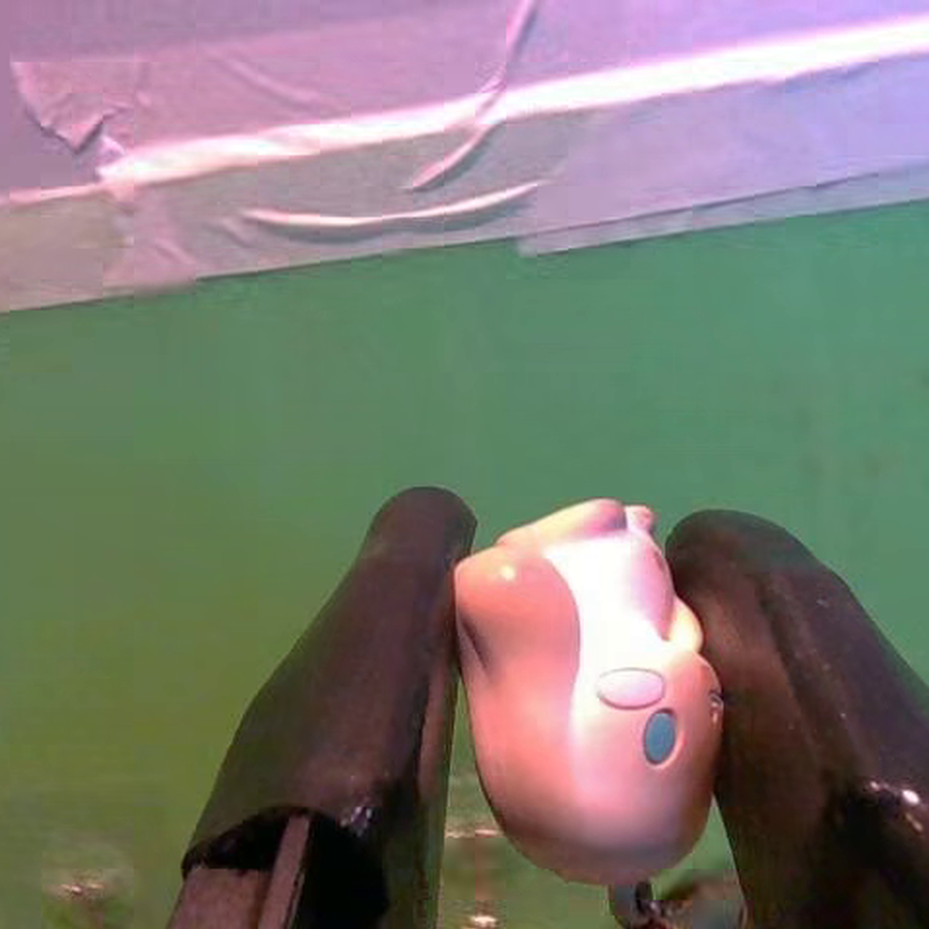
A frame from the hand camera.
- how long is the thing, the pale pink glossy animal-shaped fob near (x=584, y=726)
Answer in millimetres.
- 36 mm
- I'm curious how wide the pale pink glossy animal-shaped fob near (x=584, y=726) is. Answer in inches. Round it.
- 1 in
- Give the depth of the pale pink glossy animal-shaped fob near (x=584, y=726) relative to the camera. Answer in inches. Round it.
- 3 in
